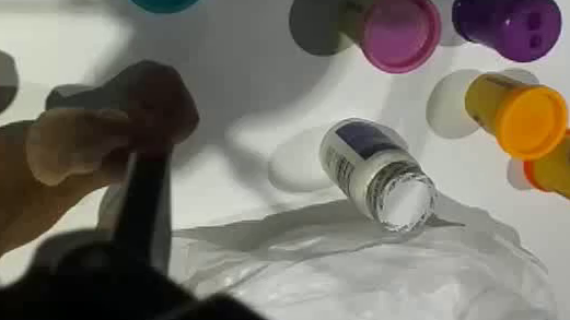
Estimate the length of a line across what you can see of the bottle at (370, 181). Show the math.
Real span ≈ 4.5 cm
Edge pixels: (351, 201), (403, 149)
Span in the image = √((403 - 351)² + (201 - 149)²) = 74 px
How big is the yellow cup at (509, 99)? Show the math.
Real span ≈ 6.6 cm
Edge pixels: (484, 74), (555, 145)
Span in the image = √((555 - 484)² + (145 - 74)²) = 100 px
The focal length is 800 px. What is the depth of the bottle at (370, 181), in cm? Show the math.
Depth = focal length · real span / span in the image = 800 · 4.5 / 74 = 48.6 cm
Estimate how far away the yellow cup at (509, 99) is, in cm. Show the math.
Depth = focal length · real span / span in the image = 800 · 6.6 / 100 = 52.8 cm
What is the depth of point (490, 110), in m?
0.53
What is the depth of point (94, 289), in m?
0.11
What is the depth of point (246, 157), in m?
0.53
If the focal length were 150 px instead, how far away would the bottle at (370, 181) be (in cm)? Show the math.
Depth = focal length · real span / span in the image = 150 · 4.5 / 74 = 9.1 cm
